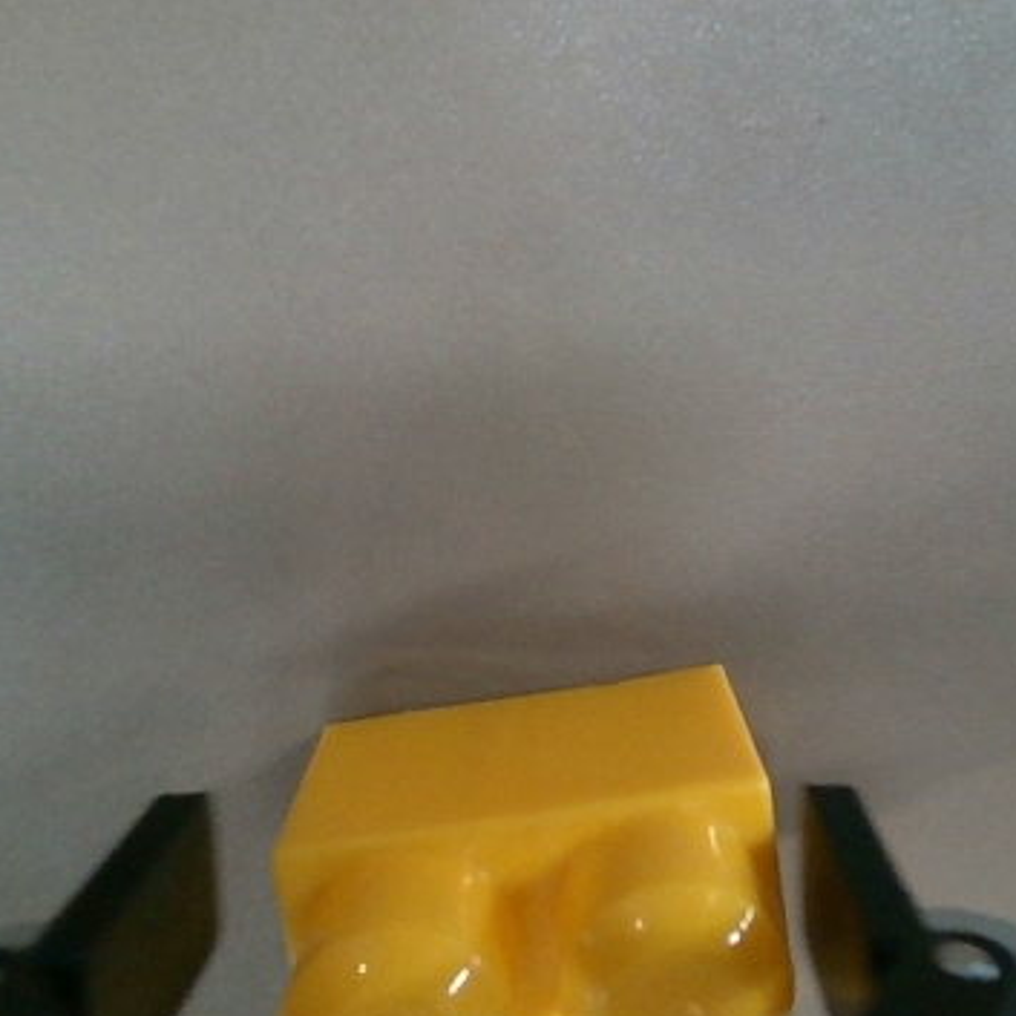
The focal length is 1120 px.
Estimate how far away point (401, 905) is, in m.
0.130
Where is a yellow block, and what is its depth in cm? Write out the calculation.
Position in the image: (531, 864)
Edge pixels: (281, 886), (775, 871)
Apparent size = sqrt((775 - 281)^2 + (886 - 871)^2) = 494 px
Physical size: about 6.1 cm
Depth = focal length * physical size / apparent size = 1120 * 6.1 / 494 = 13.8 cm
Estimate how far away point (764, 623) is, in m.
0.173
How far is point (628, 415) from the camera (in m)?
0.167
